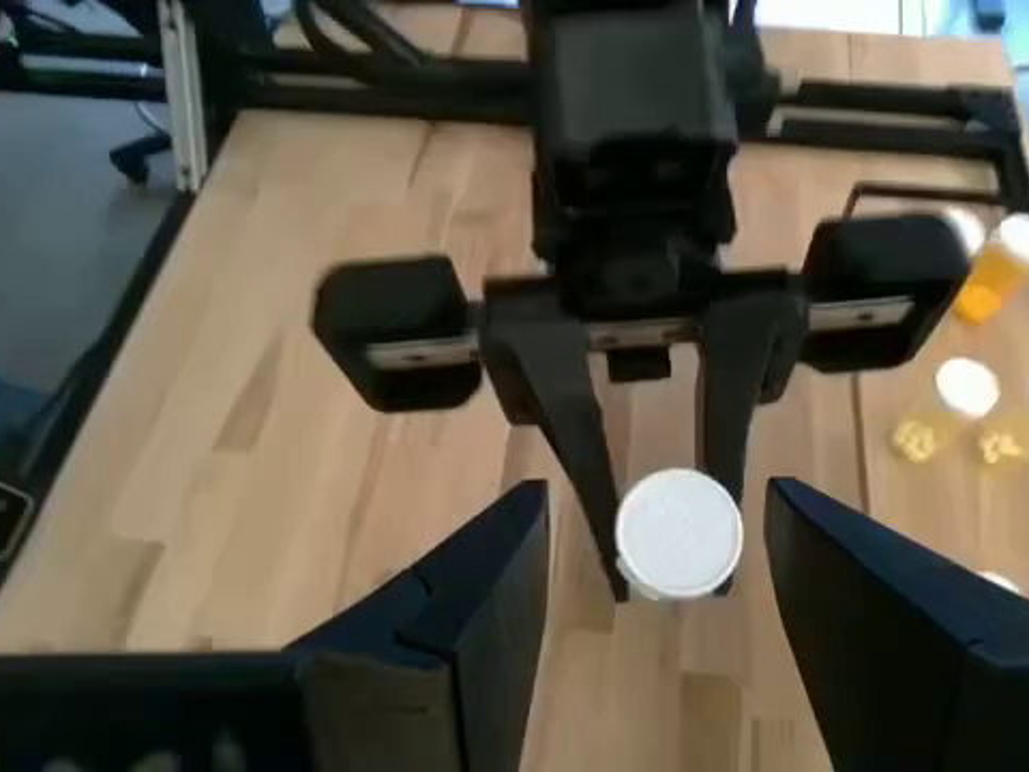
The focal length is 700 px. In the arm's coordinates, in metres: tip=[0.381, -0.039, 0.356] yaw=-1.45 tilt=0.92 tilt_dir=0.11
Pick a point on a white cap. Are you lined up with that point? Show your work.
White cap: at (678, 532)
Spot straight below the gripper: (653, 575)
Gap right in the picture ≈ 0.005 m
Gap up in the picture ≈ 0.008 m
Picture right, in the arm's axes = (cos(yaw), sin(yaw)) = (cos(-1.45), sin(-1.45)) = (0.121, -0.993)
Picture up, in the arm's axes = (-sin(yaw), cos(yaw)) = (0.993, 0.121)
Move = gap right · picture right + gap up · picture up = 0.005 · (0.121, -0.993) + 0.008 · (0.993, 0.121) = (0.009, -0.004) m
Goal = tip + move = (0.381, -0.039) + (0.009, -0.004) = (0.390, -0.043) m
Length of the move = √(0.009² + (-0.004)²) = 0.010 m
Lined up (within 0.02 m)? 0.010 < 0.02, so yes
